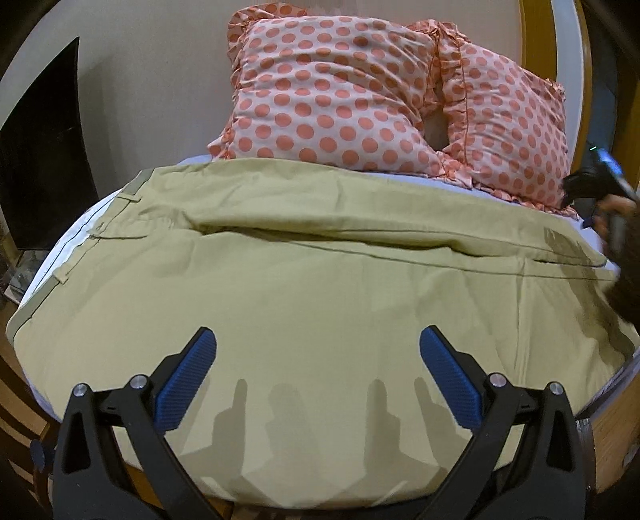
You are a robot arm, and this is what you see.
**Of the two, the point at (257,269) and the pillows at (340,100), which one is farther back? Answer in a sentence.**
It would be the pillows at (340,100).

**Depth of the point at (152,402) from the viewer? [millimetres] Answer in a sentence.**
It's roughly 55 millimeters from the lens.

**Which one's nearer, the point at (316,141) or the point at (442,225)? Tell me briefly.**
Closer: the point at (442,225)

**Where along the depth axis is the point at (491,202), counting from the camera? [millimetres] Tell me briefly.**
Roughly 317 millimeters.

**what depth is the point at (521,207) at
[millimetres] Tell me briefly.**
Maybe 355 millimeters.

